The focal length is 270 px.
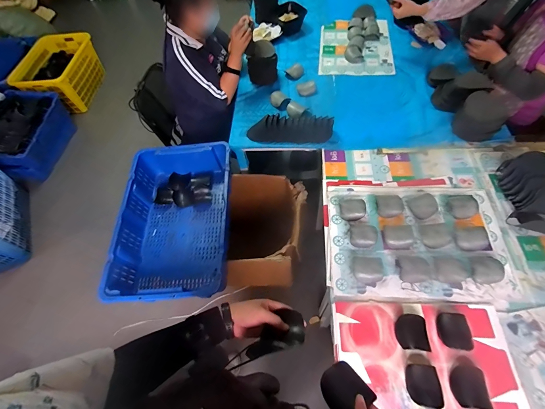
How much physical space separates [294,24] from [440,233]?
1478 mm

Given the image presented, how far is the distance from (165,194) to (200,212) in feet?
0.667

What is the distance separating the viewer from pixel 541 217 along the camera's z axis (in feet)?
3.095

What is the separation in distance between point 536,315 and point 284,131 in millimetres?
1029

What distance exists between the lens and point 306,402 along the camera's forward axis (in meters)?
1.338

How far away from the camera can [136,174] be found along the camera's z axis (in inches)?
47.22

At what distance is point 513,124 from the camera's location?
1.469 meters

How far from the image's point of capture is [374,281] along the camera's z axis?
33.64 inches

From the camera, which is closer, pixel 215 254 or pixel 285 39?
pixel 215 254

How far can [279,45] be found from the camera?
62.64 inches

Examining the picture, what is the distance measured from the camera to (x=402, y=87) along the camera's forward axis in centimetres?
134.5

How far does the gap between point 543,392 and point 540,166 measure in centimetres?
70.6

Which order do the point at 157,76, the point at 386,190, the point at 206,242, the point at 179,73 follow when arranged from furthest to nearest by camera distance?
the point at 157,76
the point at 179,73
the point at 206,242
the point at 386,190

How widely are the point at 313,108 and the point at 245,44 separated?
16.82 inches

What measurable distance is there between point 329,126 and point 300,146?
0.495ft

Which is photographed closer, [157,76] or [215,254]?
[215,254]

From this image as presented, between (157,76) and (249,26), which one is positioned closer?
(249,26)

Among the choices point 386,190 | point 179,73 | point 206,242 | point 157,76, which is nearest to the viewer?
point 386,190

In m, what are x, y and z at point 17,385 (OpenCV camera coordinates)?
(-0.259, 0.184, 0.275)

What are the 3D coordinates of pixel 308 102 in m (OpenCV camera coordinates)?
(0.180, -0.510, 1.357)

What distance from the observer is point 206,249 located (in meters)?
1.145

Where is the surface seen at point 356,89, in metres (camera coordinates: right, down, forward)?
(0.423, -0.574, 1.358)

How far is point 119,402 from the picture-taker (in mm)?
460
